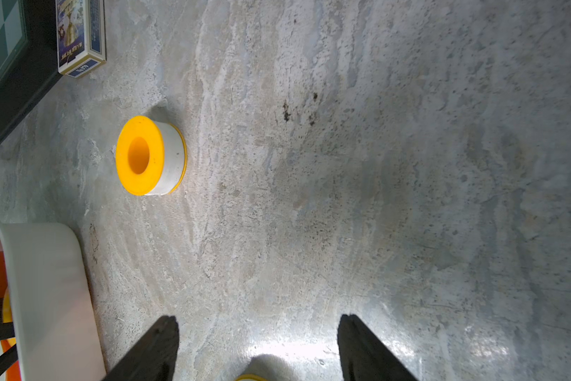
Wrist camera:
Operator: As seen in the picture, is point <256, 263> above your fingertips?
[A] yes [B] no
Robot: [A]
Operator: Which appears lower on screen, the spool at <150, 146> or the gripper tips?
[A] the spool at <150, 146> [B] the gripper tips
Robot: [B]
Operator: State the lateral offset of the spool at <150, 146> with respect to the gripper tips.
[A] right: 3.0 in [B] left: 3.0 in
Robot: [B]
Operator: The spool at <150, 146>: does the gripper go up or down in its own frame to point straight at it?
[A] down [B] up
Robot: [B]
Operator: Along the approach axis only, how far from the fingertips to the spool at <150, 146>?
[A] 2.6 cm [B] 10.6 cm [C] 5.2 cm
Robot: [B]
